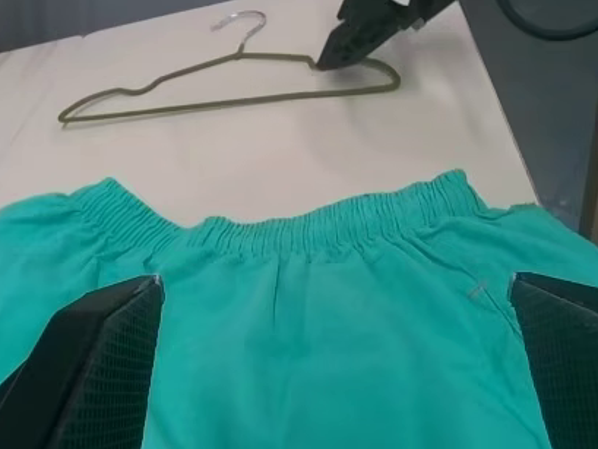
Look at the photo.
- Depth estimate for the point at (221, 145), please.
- 40.0 cm.
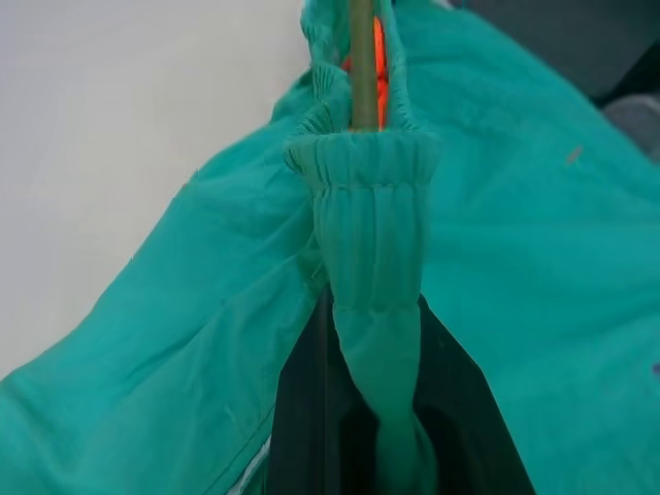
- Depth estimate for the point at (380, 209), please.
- 5.7 cm.
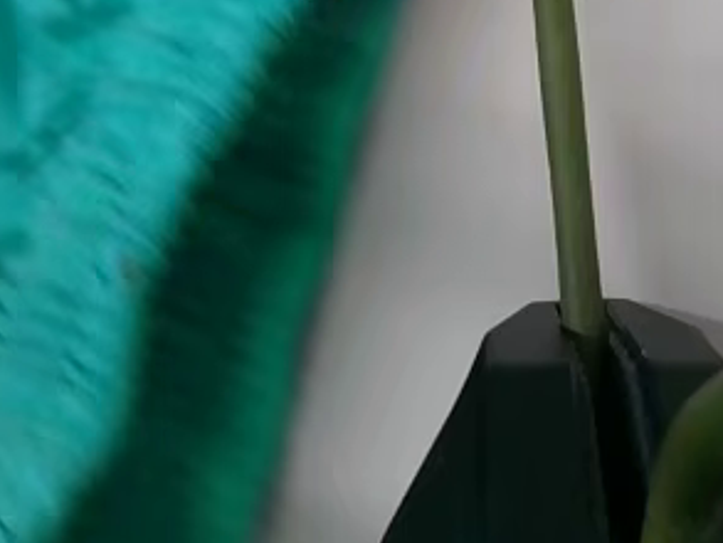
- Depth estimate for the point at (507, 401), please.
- 7.3 cm.
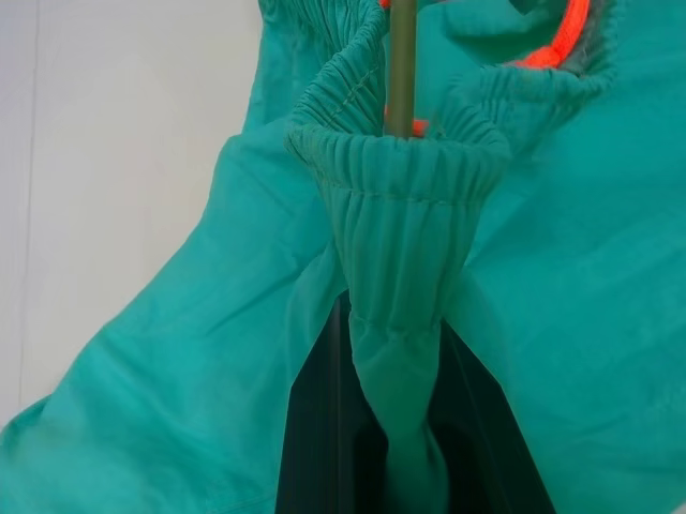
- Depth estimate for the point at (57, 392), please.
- 16.2 cm.
